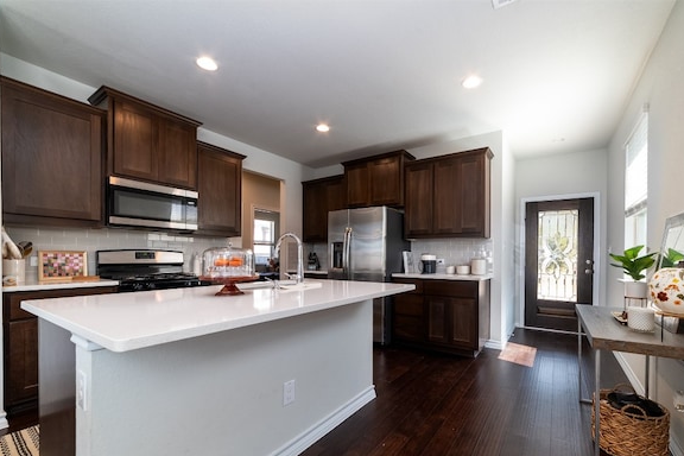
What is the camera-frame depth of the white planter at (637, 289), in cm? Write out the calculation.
Edges: (623, 289), (648, 289)
Physical size parallel to the image plane ≈ 14.3 cm
Apparent size = 648 - 623 = 25 px
Focal length ≈ 310 px
Depth = focal length * physical size / apparent size = 310 * 14.3 / 25 = 177.3 cm
